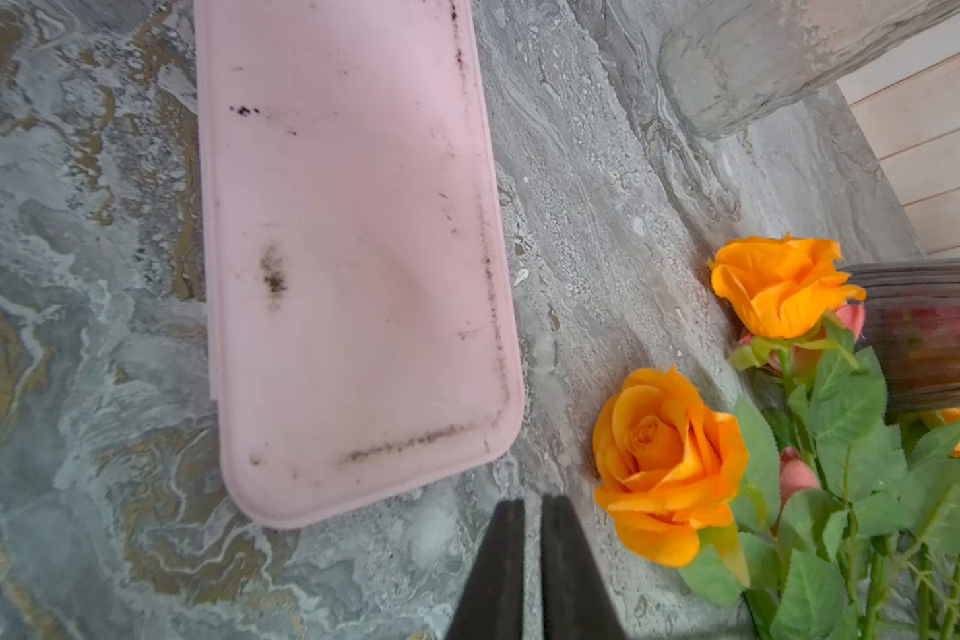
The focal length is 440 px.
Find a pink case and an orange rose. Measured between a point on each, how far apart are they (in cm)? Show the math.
Pink case: pixel (366, 374), depth ≈ 12.4 cm
Orange rose: pixel (670, 451), depth ≈ 17.5 cm
Gap across the image ≈ 10.9 cm
Depth gap = 17.5 − 12.4 = 5.1 cm
Straight-line distance = √(gap across the image² + depth gap²) = √(10.9² + 5.1²) = 12.0 cm
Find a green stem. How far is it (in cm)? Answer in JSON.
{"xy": [951, 613], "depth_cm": 34.5}
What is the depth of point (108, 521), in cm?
10.9
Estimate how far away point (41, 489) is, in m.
0.103
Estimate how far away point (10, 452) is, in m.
0.102
